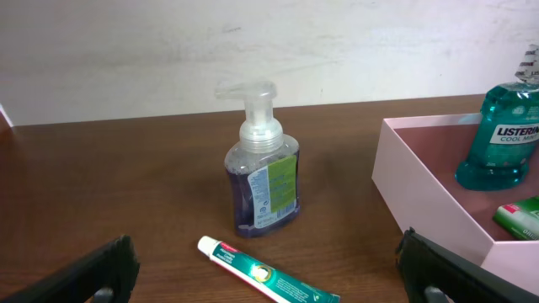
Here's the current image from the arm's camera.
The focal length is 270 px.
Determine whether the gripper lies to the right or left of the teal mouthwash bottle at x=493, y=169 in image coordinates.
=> Left
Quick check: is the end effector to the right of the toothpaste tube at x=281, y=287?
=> No
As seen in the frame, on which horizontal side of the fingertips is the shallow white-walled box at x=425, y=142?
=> Right
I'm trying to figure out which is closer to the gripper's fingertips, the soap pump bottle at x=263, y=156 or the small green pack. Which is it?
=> The soap pump bottle
